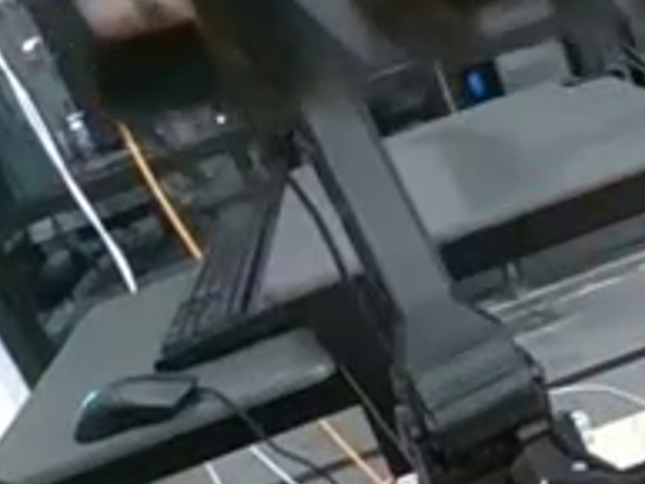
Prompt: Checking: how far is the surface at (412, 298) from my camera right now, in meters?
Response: The depth is 0.635 meters.

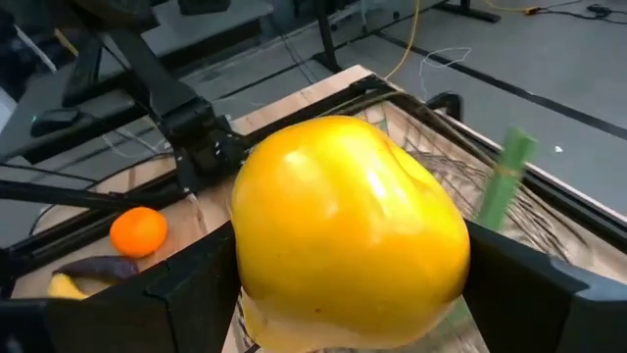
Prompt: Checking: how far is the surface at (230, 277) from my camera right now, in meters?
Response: The depth is 0.088 meters.

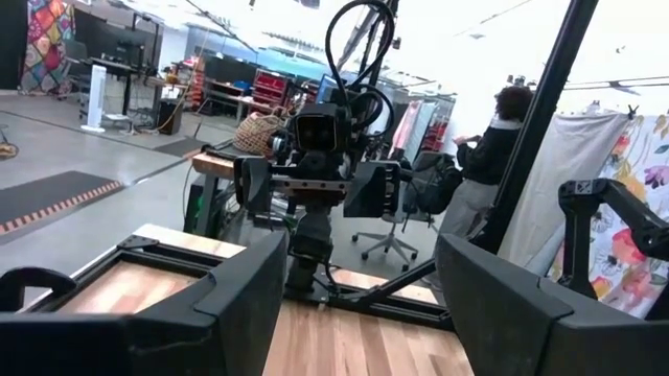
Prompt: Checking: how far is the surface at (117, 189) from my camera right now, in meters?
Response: The depth is 3.087 meters.

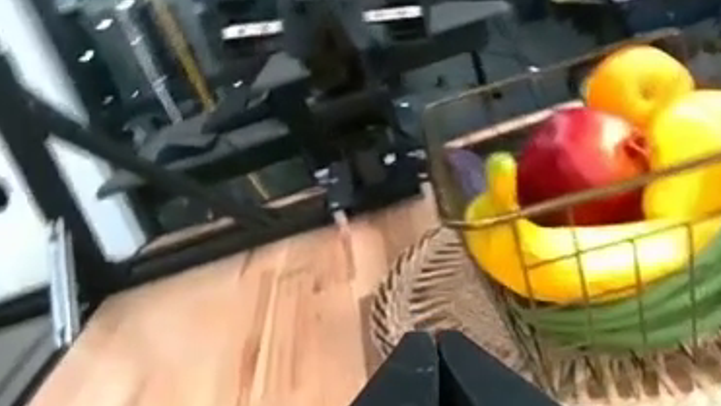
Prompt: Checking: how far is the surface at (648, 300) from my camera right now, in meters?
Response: The depth is 0.320 meters.

